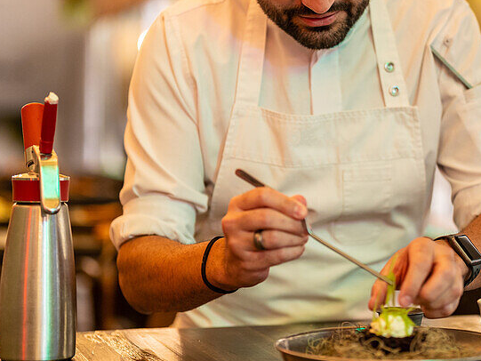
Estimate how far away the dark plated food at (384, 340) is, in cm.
117.4
